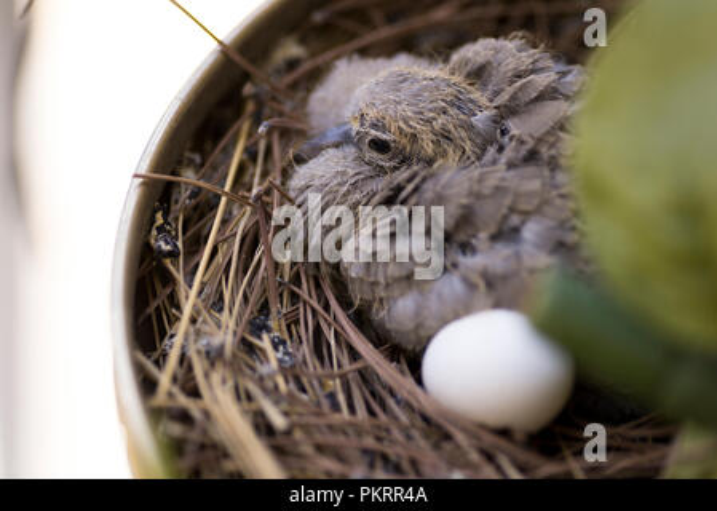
the baby bird width (real) - 5.8 cm
depth of the baby bird - 22.8 cm
required jaw opening for the white egg - 2.1 cm
